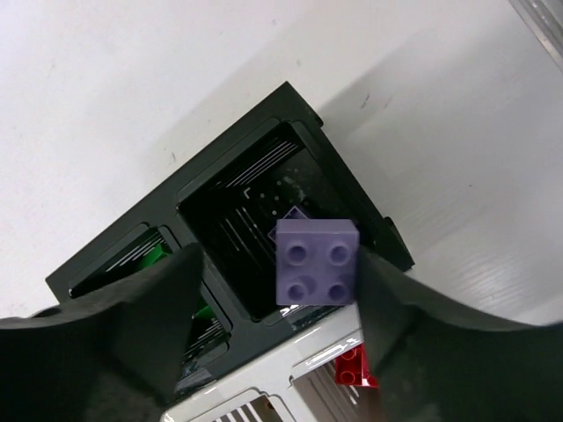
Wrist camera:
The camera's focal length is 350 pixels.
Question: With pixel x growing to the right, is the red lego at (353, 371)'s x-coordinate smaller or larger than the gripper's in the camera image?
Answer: larger

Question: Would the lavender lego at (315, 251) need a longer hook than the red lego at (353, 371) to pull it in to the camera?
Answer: no

